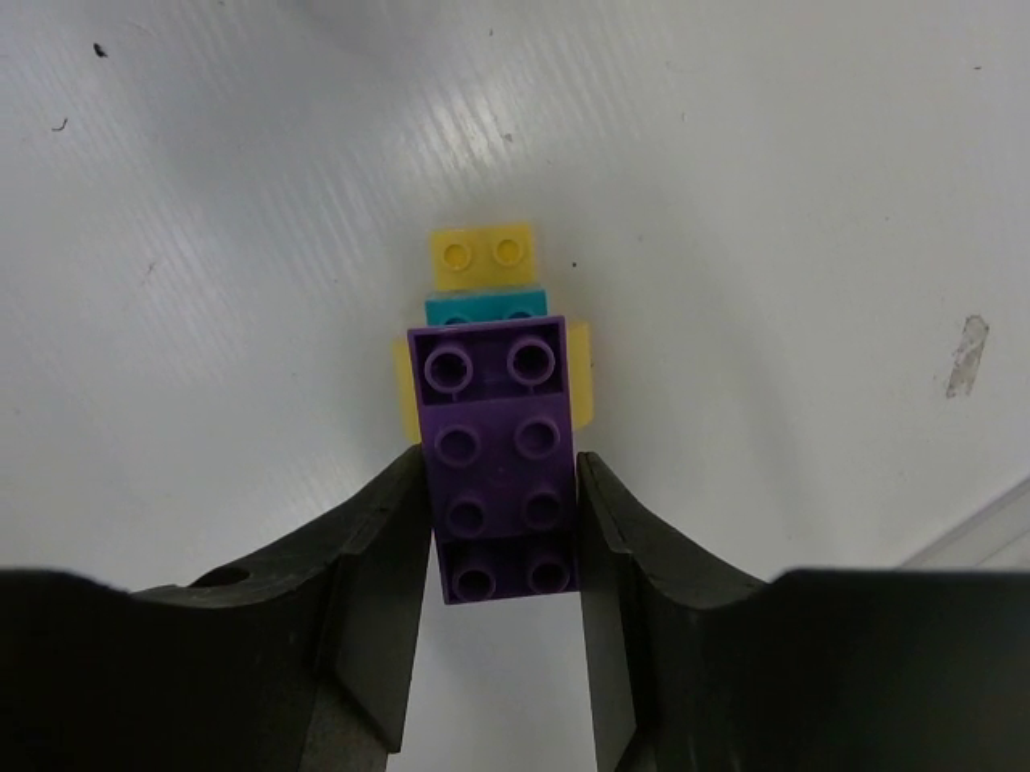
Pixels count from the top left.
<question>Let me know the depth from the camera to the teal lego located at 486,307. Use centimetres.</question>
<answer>16.2</answer>
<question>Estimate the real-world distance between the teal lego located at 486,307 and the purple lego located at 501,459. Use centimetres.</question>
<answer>4.7</answer>
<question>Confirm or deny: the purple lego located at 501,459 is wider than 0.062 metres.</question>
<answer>No</answer>
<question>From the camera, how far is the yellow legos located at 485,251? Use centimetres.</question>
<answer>19.1</answer>
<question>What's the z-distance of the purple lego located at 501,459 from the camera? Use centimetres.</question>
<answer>13.0</answer>
